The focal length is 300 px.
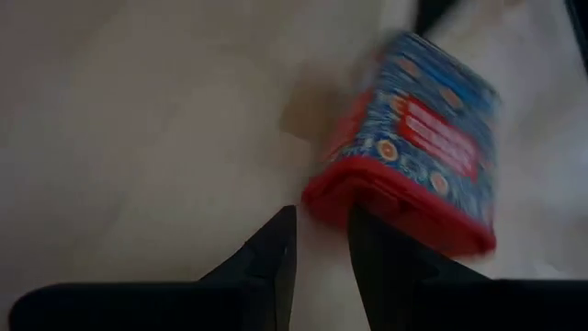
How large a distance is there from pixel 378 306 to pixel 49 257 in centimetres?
10.0

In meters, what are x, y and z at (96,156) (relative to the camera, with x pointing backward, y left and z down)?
(-0.108, 0.073, -0.004)

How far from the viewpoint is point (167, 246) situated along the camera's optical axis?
106 millimetres

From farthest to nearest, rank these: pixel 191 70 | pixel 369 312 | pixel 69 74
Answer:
pixel 191 70
pixel 69 74
pixel 369 312

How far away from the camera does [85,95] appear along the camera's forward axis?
0.114 meters

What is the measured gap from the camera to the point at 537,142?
22.7cm

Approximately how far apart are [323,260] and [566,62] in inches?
13.90

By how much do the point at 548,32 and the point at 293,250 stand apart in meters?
0.394

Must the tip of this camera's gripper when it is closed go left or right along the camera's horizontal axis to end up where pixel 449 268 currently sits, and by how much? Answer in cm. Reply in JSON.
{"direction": "right", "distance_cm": 2.2}

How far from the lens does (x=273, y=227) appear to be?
85 millimetres

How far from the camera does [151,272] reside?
101 mm

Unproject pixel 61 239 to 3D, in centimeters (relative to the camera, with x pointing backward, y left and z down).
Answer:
(-9.5, 7.6, 2.3)

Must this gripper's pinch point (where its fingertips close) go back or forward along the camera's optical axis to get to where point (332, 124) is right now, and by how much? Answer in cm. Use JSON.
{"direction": "forward", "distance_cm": 4.6}

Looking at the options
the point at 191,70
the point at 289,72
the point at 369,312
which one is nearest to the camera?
the point at 369,312

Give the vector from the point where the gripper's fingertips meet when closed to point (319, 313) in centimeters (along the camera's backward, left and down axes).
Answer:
(-0.7, 0.1, 3.8)

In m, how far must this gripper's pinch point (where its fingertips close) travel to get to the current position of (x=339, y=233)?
0.028

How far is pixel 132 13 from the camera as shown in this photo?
0.446 ft

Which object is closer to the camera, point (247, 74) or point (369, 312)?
point (369, 312)

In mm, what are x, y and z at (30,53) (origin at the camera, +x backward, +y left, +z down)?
(-113, 102, -44)

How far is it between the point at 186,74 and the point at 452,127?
0.115 metres

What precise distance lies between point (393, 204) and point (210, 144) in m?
0.077

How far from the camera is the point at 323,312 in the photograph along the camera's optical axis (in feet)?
0.387

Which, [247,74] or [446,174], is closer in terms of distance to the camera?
[446,174]

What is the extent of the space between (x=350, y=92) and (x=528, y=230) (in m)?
0.142

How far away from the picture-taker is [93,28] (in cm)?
12.6

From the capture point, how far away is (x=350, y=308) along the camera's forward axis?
0.123 meters
